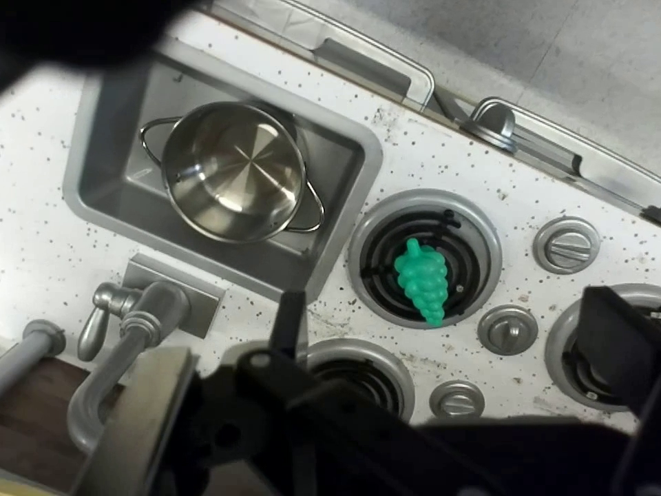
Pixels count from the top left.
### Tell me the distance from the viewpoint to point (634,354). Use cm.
approximately 12.7 centimeters

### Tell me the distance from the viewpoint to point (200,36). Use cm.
approximately 41.5 centimeters

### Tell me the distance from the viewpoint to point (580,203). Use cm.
approximately 40.7 centimeters

